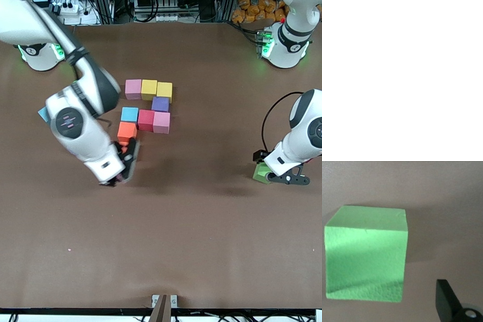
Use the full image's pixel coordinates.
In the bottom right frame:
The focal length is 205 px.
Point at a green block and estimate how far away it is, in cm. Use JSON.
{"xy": [367, 252], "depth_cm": 14.8}
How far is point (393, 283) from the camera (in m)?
0.156
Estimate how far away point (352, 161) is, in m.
0.187
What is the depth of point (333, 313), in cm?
23.5
